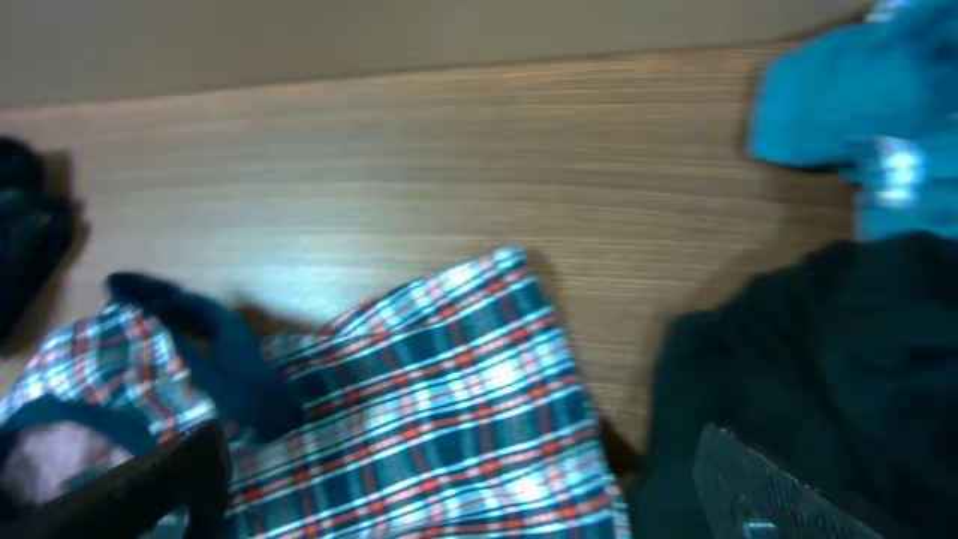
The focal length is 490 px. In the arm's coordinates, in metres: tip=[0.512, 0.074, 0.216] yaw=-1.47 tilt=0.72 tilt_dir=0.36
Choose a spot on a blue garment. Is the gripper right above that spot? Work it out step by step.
Blue garment: at (859, 92)
Where the gripper would land: (552, 413)
Error right in the picture ~ 0.187 m
Error up in the picture ~ 0.184 m
Picture right, in the arm's axes = (cos(yaw), sin(yaw)) = (cos(-1.47), sin(-1.47)) = (0.101, -0.995)
Picture up, in the arm's axes = (-sin(yaw), cos(yaw)) = (0.995, 0.101)
Move = error right * picture right + error up * picture up = 0.187 * (0.101, -0.995) + 0.184 * (0.995, 0.101) = (0.202, -0.167) m
Target = tip + move = (0.512, 0.074) + (0.202, -0.167) = (0.714, -0.093) m
Distance to move = sqrt(0.202**2 + (-0.167)**2) = 0.262 m
Lined up (within 0.02 m)? 0.262 >= 0.02, so no
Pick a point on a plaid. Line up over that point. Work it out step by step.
Plaid: at (443, 448)
Where the gripper would land: (552, 413)
Error right in the picture ~ -0.070 m
Error up in the picture ~ -0.022 m
Picture right, in the arm's axes = (cos(yaw), sin(yaw)) = (cos(-1.47), sin(-1.47)) = (0.101, -0.995)
Picture up, in the arm's axes = (-sin(yaw), cos(yaw)) = (0.995, 0.101)
Move = error right * picture right + error up * picture up = -0.070 * (0.101, -0.995) + (-0.022) * (0.995, 0.101) = (-0.029, 0.067) m
Target = tip + move = (0.512, 0.074) + (-0.029, 0.067) = (0.483, 0.141) m
Distance to move = sqrt((-0.029)**2 + 0.067**2) = 0.073 m
Lined up to begin with (within 0.02 m)? 0.073 >= 0.02, so no
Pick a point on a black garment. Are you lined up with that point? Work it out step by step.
Black garment: at (813, 366)
Where the gripper would land: (552, 413)
Error right in the picture ~ 0.122 m
Error up in the picture ~ 0.024 m
Picture right, in the arm's axes = (cos(yaw), sin(yaw)) = (cos(-1.47), sin(-1.47)) = (0.101, -0.995)
Picture up, in the arm's axes = (-sin(yaw), cos(yaw)) = (0.995, 0.101)
Move = error right * picture right + error up * picture up = 0.122 * (0.101, -0.995) + 0.024 * (0.995, 0.101) = (0.036, -0.119) m
Target = tip + move = (0.512, 0.074) + (0.036, -0.119) = (0.548, -0.045) m
Distance to move = sqrt(0.036**2 + (-0.119)**2) = 0.124 m
Lined up (within 0.02 m)? 0.124 >= 0.02, so no
